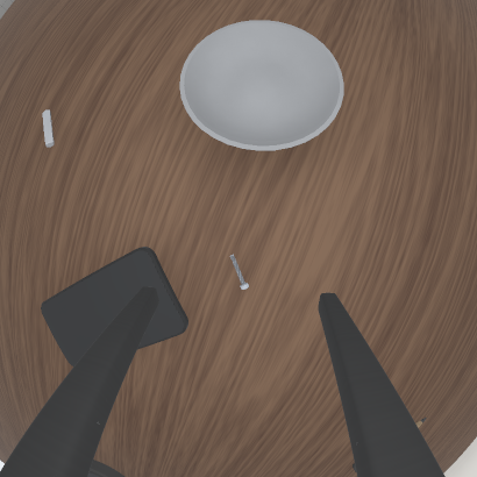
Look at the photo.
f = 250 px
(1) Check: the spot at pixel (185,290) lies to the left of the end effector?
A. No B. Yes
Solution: B.
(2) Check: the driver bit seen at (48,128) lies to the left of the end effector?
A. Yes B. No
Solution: A.
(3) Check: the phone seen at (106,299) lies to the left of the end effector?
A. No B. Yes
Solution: B.
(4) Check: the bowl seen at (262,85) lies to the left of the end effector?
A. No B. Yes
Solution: A.
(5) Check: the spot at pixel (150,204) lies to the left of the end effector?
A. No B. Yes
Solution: B.
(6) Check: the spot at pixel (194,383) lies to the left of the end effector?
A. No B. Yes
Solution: B.
